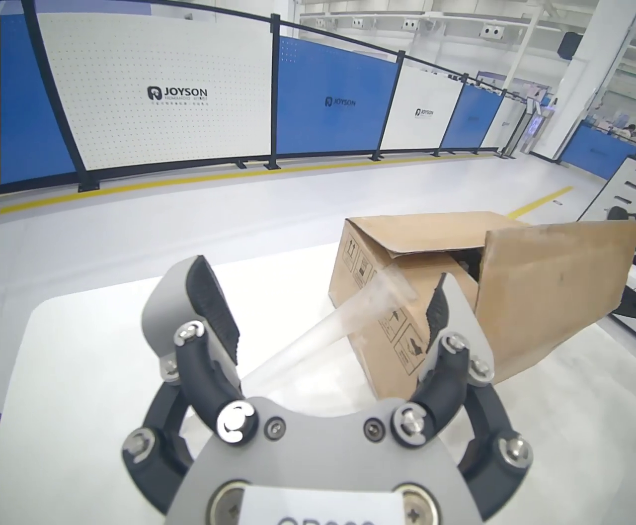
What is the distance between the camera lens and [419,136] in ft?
10.432

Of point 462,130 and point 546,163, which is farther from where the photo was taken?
point 546,163

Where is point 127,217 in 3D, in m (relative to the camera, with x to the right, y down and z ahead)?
(-1.271, -0.294, 1.475)

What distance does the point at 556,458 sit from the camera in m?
0.276

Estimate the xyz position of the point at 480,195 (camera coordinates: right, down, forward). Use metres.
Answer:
(1.784, -0.767, 2.668)

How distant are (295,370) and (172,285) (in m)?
0.281

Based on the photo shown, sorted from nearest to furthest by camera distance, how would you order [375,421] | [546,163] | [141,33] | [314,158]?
1. [375,421]
2. [141,33]
3. [314,158]
4. [546,163]

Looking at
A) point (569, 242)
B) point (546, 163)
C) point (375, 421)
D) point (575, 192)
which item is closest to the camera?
point (375, 421)

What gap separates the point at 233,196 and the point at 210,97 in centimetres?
77.3

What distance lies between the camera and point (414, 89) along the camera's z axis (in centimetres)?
266.9

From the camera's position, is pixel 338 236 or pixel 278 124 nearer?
pixel 338 236

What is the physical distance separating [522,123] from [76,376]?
6.332 metres

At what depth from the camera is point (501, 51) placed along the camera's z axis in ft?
14.889

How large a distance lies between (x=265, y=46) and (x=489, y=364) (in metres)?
2.435

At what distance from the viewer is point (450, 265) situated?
11.96 inches

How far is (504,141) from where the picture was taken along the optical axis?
171.62 inches

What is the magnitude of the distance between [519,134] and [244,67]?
520.3 centimetres

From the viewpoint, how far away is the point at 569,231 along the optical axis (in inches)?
7.21

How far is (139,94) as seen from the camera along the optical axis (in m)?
1.518

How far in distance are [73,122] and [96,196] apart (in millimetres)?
478

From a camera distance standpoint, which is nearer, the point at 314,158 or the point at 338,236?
the point at 338,236

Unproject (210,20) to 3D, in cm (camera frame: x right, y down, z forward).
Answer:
(-76.9, -163.6, 147.7)

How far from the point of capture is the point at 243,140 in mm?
2107
